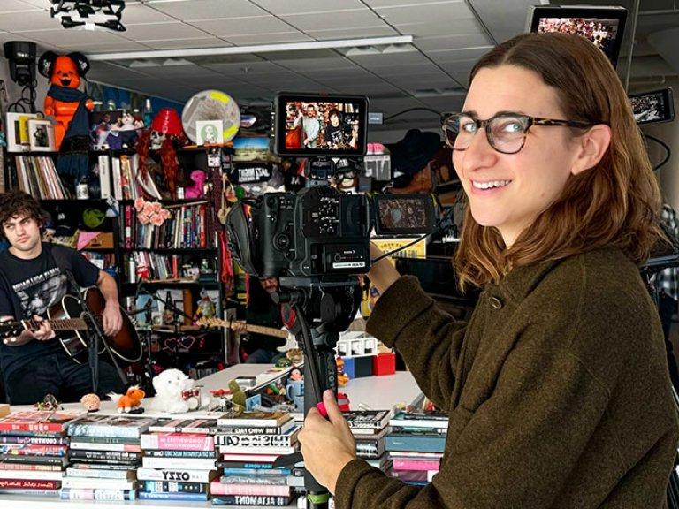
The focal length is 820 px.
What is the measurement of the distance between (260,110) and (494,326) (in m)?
5.78

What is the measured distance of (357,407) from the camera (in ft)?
10.1

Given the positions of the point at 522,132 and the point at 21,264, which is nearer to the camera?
the point at 522,132

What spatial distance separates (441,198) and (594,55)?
668 centimetres

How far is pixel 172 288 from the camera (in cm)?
706

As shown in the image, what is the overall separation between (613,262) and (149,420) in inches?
66.8

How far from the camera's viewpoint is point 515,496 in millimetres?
912

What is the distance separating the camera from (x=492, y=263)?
51.6 inches

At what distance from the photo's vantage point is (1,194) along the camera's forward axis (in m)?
4.82

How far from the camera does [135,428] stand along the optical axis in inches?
88.0

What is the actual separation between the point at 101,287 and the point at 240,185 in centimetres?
185

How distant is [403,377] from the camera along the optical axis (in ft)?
12.3

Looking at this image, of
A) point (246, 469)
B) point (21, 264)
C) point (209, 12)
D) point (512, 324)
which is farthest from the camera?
point (209, 12)

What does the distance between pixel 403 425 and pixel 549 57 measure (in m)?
1.35

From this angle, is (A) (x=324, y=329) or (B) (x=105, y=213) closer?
(A) (x=324, y=329)

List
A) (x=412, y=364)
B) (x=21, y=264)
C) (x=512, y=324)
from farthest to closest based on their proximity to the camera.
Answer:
1. (x=21, y=264)
2. (x=412, y=364)
3. (x=512, y=324)

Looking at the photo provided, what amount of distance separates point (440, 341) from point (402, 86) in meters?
9.04

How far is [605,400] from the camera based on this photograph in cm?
92

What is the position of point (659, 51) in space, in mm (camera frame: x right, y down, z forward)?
(3017, -1916, 7781)

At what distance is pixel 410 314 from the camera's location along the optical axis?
4.87 ft

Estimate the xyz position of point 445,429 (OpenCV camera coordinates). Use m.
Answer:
(0.28, 0.46, 2.16)

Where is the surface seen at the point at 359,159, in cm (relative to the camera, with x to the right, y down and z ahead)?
(4, -21, 182)
